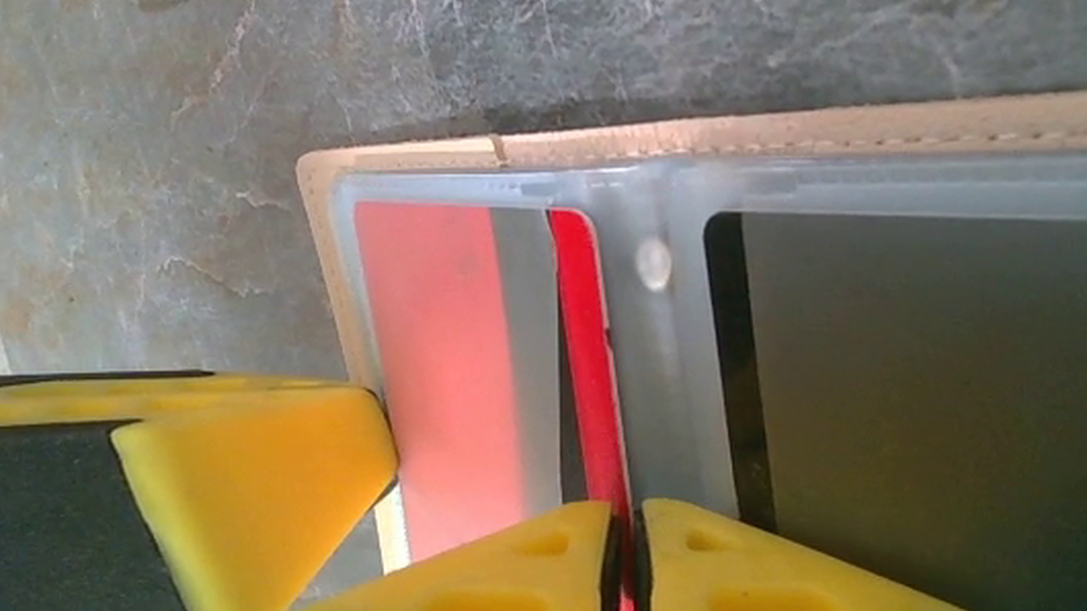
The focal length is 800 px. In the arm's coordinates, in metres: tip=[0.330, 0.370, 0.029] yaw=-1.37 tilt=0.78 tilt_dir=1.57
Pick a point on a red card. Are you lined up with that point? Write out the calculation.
Red card: pixel (587, 343)
Going straight down, the gripper lands at: (680, 499)
Gap right in the picture ≈ -0.008 m
Gap up in the picture ≈ 0.021 m
Picture right, in the arm's axes = (cos(yaw), sin(yaw)) = (cos(-1.37), sin(-1.37)) = (0.199, -0.980)
Picture up, in the arm's axes = (-sin(yaw), cos(yaw)) = (0.980, 0.199)
Move = gap right × picture right + gap up × picture up = -0.008 × (0.199, -0.980) + 0.021 × (0.980, 0.199) = (0.019, 0.012) m
Target = tip + move = (0.330, 0.370) + (0.019, 0.012) = (0.349, 0.382) m
Distance to move = √(0.019² + 0.012²) = 0.022 m
Lined up (within 0.02 m)? 0.022 ≥ 0.02, so no
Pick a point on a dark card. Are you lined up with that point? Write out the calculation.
Dark card: pixel (987, 425)
Going straight down, the gripper lands at: (680, 499)
Gap right in the picture ≈ 0.036 m
Gap up in the picture ≈ 0.026 m
Picture right, in the arm's axes = (cos(yaw), sin(yaw)) = (cos(-1.37), sin(-1.37)) = (0.199, -0.980)
Picture up, in the arm's axes = (-sin(yaw), cos(yaw)) = (0.980, 0.199)
Move = gap right × picture right + gap up × picture up = 0.036 × (0.199, -0.980) + 0.026 × (0.980, 0.199) = (0.033, -0.030) m
Target = tip + move = (0.330, 0.370) + (0.033, -0.030) = (0.363, 0.340) m
Distance to move = √(0.033² + (-0.030)²) = 0.045 m
Lined up (within 0.02 m)? 0.045 ≥ 0.02, so no
